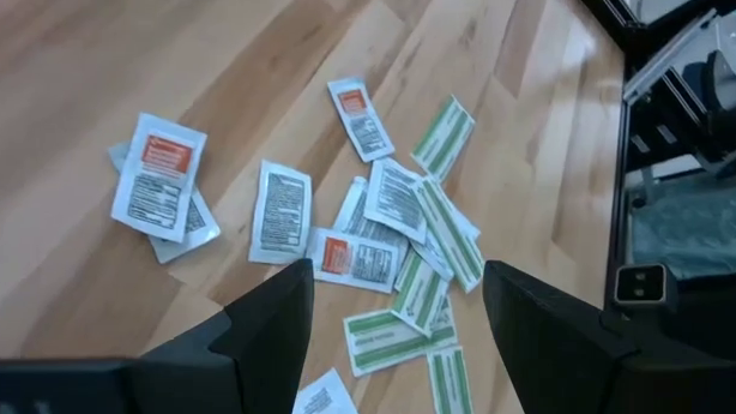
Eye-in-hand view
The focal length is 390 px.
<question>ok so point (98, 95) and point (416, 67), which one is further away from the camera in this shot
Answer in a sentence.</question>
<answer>Point (416, 67), it's more distant.</answer>
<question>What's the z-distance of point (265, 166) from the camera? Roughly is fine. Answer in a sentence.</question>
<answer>The depth is 23 centimeters.</answer>
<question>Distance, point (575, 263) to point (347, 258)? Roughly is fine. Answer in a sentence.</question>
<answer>That's roughly 26 centimeters.</answer>
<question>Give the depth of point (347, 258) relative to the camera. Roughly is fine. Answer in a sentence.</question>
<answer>It's roughly 25 centimeters from the lens.</answer>
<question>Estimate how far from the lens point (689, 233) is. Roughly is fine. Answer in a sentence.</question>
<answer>Its depth is about 197 centimeters.</answer>
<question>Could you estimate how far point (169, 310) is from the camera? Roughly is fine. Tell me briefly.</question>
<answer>Roughly 19 centimeters.</answer>
